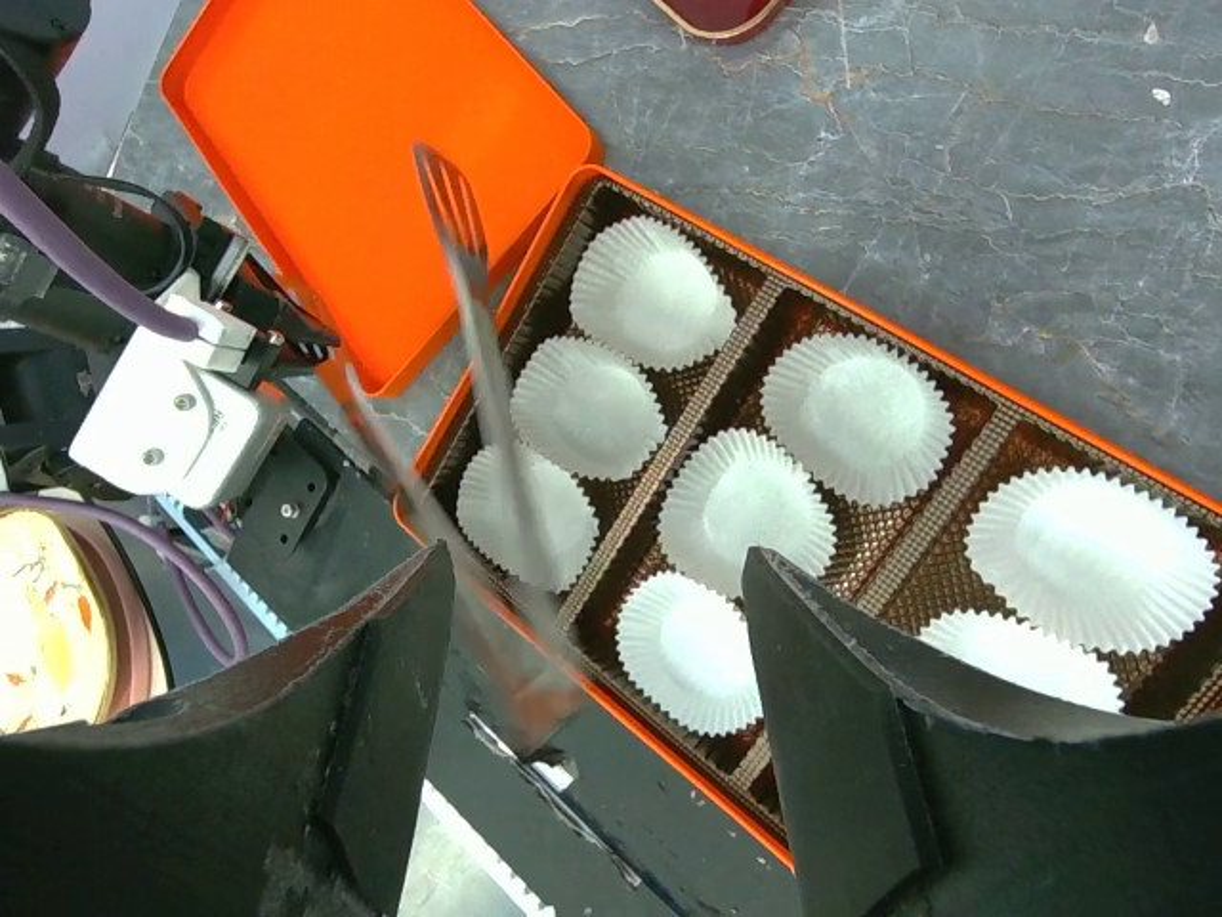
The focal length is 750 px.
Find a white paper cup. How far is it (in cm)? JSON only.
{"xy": [652, 300], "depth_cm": 35.3}
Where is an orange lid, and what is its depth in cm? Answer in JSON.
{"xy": [302, 100], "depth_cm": 49.1}
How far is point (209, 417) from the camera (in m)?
0.224
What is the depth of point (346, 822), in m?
0.089
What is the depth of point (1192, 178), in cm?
29.0
